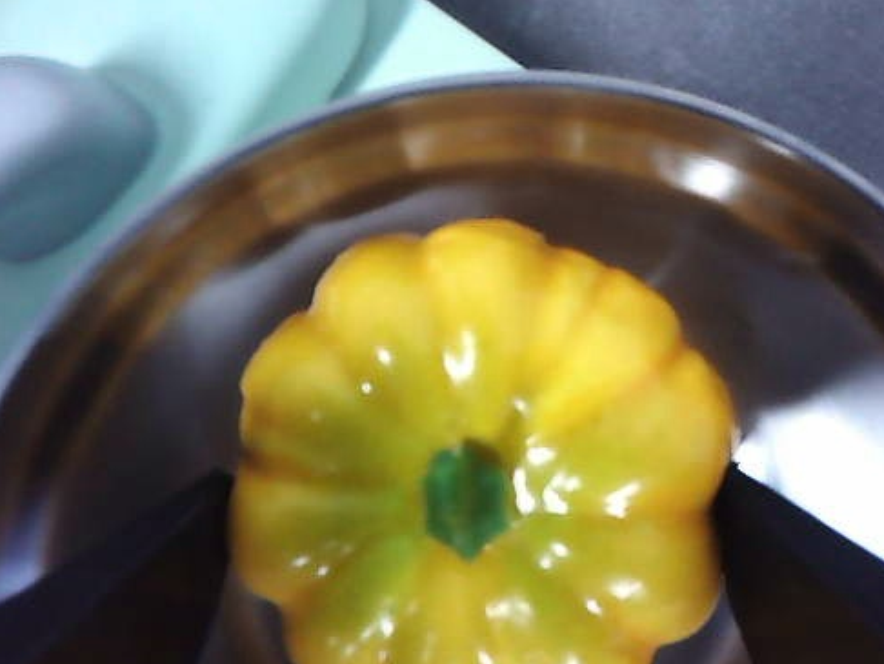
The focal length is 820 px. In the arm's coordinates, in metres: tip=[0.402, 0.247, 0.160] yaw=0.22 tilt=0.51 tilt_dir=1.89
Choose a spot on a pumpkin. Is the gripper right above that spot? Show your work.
Pumpkin: pixel (479, 475)
Going straight down, the gripper lands at: (477, 496)
Error right in the image ≈ 0.001 m
Error up in the image ≈ 0.005 m
Image right, in the arm's axes = (cos(yaw), sin(yaw)) = (cos(0.22), sin(0.22)) = (0.976, 0.218)
Image up, in the arm's axes = (-sin(yaw), cos(yaw)) = (-0.218, 0.976)
Move = error right · image right + error up · image up = 0.001 · (0.976, 0.218) + 0.005 · (-0.218, 0.976) = (0.000, 0.005) m
New position = tip + move = (0.402, 0.247) + (0.000, 0.005) = (0.402, 0.252) m
Distance to move = √(0.000² + 0.005²) = 0.005 m
Lined up (within 0.02 m)? 0.005 < 0.02, so yes
